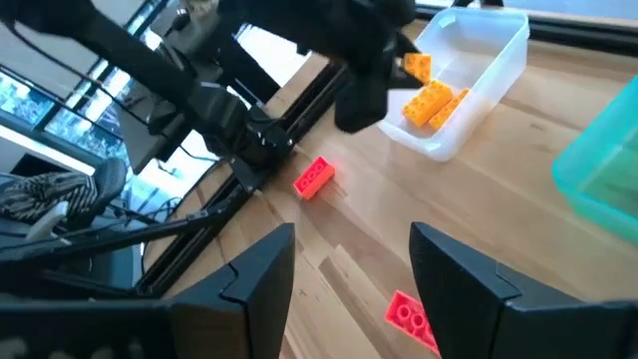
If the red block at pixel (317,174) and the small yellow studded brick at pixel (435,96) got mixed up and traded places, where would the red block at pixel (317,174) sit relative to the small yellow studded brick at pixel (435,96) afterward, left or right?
right
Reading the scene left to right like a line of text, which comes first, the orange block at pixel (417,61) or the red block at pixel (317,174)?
the red block
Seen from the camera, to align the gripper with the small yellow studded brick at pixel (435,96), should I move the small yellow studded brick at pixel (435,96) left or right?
left
